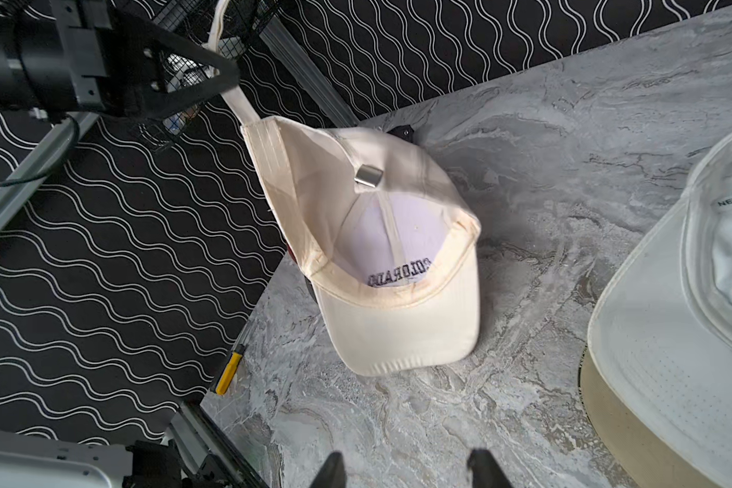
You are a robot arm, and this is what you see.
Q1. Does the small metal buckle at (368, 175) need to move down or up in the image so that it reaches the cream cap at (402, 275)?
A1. down

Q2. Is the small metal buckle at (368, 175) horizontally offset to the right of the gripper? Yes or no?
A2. no

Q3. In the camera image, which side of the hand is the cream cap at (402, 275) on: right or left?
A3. left

